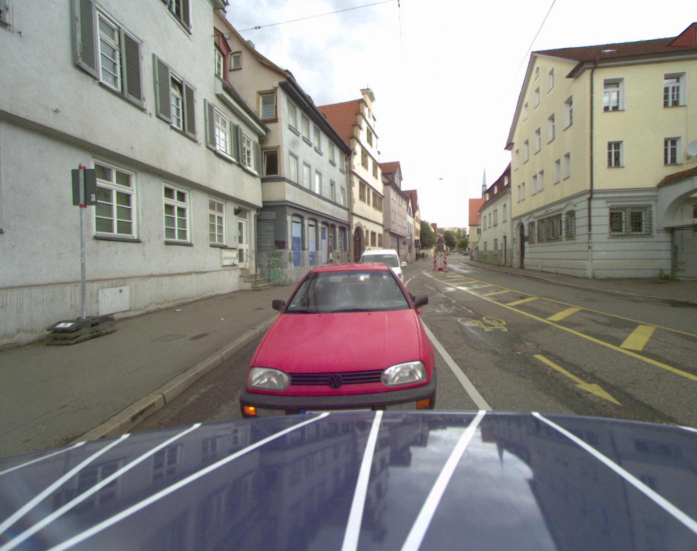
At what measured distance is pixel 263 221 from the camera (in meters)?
14.7

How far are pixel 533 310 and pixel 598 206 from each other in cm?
1068

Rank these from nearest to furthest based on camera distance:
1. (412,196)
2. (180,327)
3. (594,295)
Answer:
(180,327) → (594,295) → (412,196)

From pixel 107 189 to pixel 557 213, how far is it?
20.9m

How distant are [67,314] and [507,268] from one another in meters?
27.3

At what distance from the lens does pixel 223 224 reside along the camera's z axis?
38.3 feet

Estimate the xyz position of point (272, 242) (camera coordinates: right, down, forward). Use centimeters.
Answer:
(-352, -161, 1478)

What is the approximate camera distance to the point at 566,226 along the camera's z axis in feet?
53.7

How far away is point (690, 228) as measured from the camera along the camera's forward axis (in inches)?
516

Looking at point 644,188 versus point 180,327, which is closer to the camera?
point 180,327

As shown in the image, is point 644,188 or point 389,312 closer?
point 389,312

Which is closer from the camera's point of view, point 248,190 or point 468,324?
point 468,324

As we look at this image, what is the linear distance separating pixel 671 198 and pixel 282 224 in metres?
18.4

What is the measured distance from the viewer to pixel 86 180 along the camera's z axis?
557cm

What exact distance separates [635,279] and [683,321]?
9.86 meters

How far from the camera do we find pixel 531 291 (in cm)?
1207

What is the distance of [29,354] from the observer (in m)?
5.52

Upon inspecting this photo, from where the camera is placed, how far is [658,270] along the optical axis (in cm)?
1348

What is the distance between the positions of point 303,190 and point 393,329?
14.2 metres

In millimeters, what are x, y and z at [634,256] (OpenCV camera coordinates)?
(14408, -919, 13791)

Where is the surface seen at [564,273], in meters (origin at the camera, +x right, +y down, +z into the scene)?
(12.72, -0.12, 16.58)

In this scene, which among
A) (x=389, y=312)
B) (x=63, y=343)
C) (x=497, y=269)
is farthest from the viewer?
(x=497, y=269)

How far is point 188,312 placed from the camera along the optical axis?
8869 mm
